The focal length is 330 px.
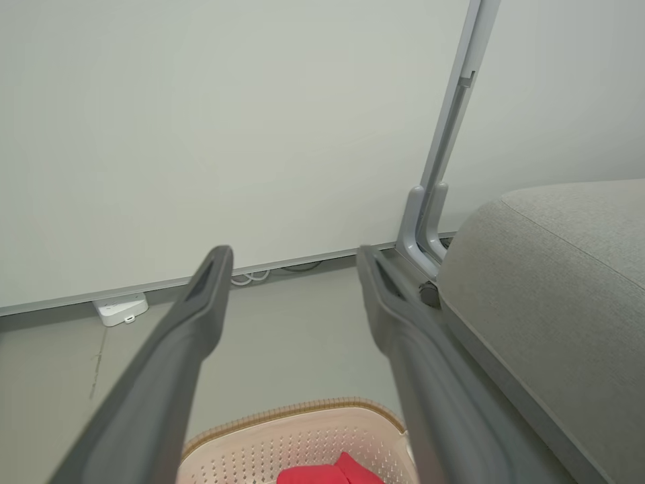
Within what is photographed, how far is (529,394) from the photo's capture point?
519 millimetres

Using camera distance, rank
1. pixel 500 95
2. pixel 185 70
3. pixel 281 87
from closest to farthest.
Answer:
pixel 185 70 → pixel 281 87 → pixel 500 95

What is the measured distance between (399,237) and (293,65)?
53.0cm

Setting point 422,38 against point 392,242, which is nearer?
point 422,38

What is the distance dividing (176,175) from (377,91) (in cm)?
42.2

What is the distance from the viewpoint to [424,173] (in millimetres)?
827

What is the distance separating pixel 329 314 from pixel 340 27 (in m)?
0.587

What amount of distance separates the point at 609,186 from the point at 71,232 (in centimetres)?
98.0

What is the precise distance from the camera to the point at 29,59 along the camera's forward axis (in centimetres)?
41.2

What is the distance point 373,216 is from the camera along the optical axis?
0.837m

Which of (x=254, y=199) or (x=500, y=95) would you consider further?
(x=500, y=95)

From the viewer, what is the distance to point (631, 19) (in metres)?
0.805

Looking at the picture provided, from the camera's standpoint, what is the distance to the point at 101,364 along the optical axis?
604 mm

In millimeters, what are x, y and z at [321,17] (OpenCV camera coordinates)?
(-2, -377, 536)

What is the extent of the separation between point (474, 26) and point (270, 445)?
0.826 m

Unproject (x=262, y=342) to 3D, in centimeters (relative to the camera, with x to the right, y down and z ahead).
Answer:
(-12.7, 21.0, 69.2)

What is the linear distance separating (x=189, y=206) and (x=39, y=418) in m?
0.436

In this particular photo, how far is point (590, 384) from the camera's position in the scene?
42.8 centimetres

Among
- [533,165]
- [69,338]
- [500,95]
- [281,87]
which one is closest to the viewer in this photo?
[281,87]

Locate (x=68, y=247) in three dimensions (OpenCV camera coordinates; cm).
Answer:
(-46.9, 1.0, 57.6)

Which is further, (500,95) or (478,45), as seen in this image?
(500,95)

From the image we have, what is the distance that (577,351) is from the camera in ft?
1.449

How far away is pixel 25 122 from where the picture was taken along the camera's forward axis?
449mm
